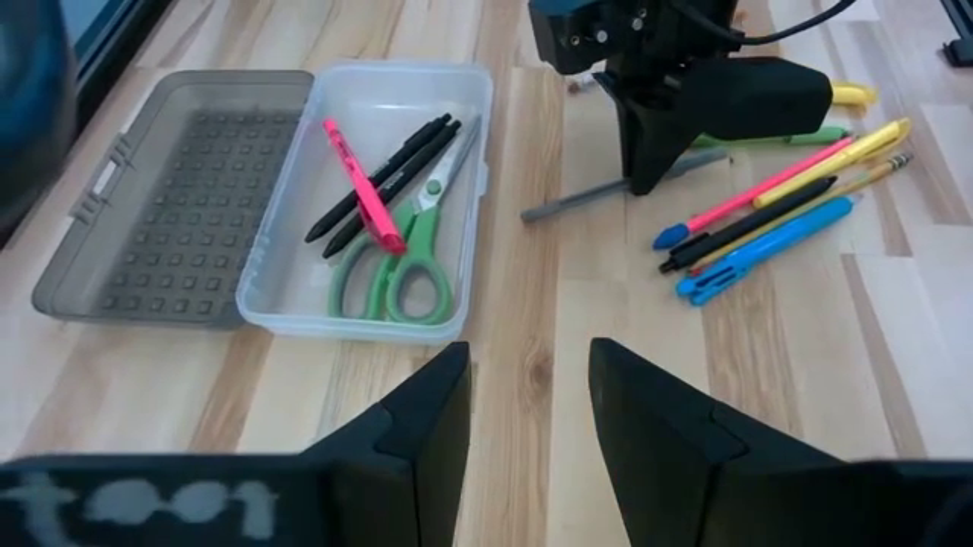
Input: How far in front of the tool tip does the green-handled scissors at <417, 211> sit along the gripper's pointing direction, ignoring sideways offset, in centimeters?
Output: 23.4cm.
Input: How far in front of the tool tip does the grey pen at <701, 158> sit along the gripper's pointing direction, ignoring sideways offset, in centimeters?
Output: 26.8cm.
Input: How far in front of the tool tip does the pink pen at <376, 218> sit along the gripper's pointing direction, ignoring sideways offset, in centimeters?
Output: 21.4cm.
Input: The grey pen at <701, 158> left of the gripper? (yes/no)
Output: No.
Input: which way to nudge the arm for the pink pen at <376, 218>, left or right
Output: Left.
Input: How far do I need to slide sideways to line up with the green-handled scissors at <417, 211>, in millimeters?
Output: 60mm left.
